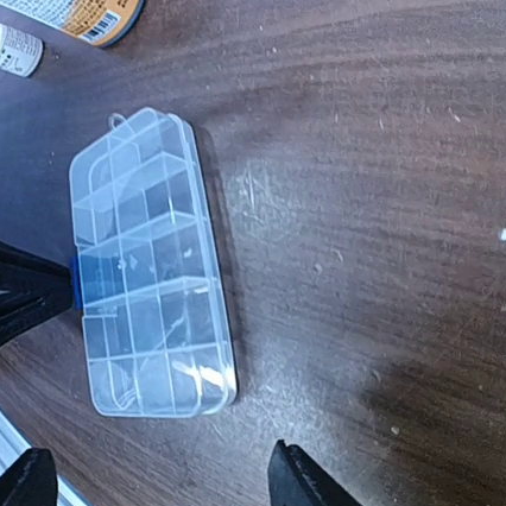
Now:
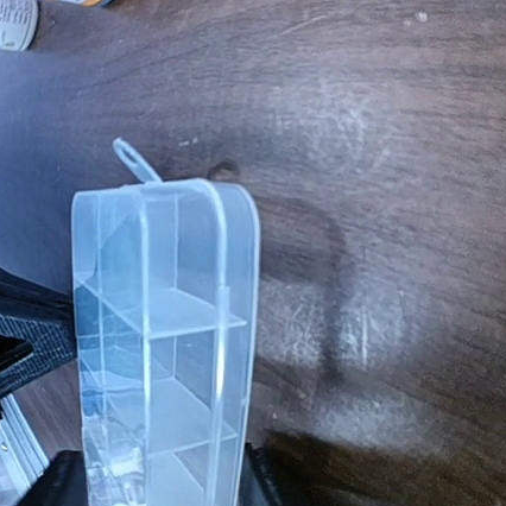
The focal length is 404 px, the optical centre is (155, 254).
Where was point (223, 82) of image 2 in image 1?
[179, 86]
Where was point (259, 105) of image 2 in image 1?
[197, 95]
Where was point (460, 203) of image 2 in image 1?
[288, 119]
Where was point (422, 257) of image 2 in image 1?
[273, 144]
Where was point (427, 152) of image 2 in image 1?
[273, 102]
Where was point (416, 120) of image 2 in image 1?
[269, 91]
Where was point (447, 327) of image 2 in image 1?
[288, 170]
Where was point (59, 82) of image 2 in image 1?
[60, 96]
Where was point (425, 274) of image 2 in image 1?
[276, 151]
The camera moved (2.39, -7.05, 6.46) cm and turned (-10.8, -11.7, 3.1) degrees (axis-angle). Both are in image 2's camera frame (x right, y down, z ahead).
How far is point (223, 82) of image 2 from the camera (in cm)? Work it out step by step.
In image 1: (179, 86)
Lens distortion: too large to triangulate
Depth by eye ≈ 9.3 cm
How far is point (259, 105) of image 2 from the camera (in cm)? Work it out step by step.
In image 1: (197, 95)
Lens distortion: too large to triangulate
Depth by eye ≈ 8.5 cm
